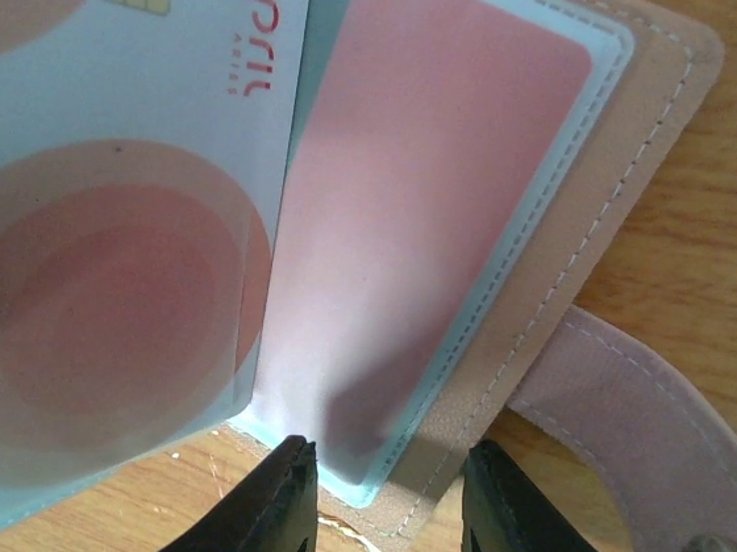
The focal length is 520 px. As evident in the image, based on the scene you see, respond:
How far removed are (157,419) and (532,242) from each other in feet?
0.216

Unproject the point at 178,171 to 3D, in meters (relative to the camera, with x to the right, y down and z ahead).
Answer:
(-0.026, -0.014, 0.071)

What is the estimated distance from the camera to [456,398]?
89mm

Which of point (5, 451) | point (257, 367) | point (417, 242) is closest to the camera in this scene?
point (5, 451)

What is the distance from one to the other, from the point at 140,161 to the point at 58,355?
26 mm

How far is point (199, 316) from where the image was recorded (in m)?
0.085

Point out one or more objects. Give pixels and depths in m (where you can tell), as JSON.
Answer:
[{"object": "clear sleeve", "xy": [421, 234]}, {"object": "open tan-pink card holder", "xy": [632, 201], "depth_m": 0.072}, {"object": "light blue card", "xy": [113, 247], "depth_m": 0.066}]

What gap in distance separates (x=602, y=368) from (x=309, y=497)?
0.055m

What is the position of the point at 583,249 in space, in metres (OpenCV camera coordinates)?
(0.032, -0.004, 0.075)

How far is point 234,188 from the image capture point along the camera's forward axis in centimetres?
8.2

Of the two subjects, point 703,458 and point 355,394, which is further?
point 355,394

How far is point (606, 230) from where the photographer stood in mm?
74

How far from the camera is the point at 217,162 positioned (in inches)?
3.01

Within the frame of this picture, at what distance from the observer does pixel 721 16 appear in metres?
0.065

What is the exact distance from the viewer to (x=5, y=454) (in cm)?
6.3

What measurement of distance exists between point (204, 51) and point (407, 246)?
0.135 ft

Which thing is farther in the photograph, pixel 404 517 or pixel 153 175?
pixel 404 517

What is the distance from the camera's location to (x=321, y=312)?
97mm
